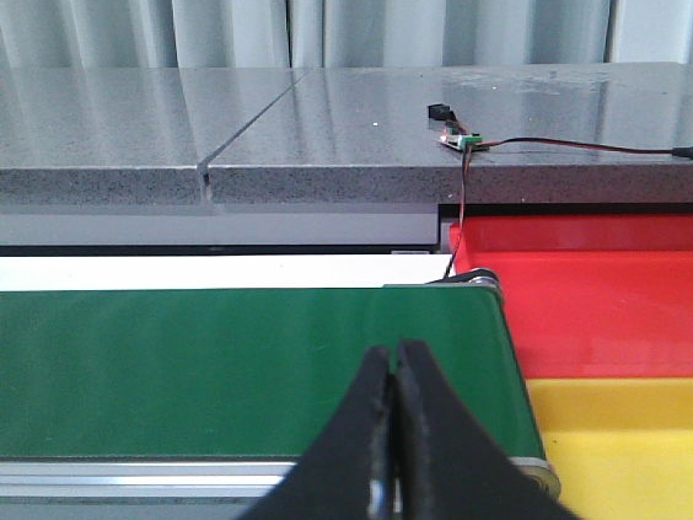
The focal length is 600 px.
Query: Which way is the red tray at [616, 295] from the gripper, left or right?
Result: Right!
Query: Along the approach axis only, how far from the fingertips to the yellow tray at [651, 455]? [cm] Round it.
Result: Around 18 centimetres to go.
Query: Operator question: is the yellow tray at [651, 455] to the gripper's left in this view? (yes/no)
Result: No.
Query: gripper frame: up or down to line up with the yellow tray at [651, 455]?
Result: Move the gripper down.
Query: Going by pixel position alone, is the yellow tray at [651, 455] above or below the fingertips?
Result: In the photo, the yellow tray at [651, 455] is below the fingertips.
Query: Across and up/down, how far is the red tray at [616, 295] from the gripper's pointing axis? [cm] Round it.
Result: You'd move 19 centimetres right and 17 centimetres down.
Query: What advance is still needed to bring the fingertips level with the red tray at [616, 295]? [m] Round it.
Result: 0.37 metres in the pointing direction.
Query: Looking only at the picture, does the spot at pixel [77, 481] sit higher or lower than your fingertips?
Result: The spot at pixel [77, 481] is lower in the picture.
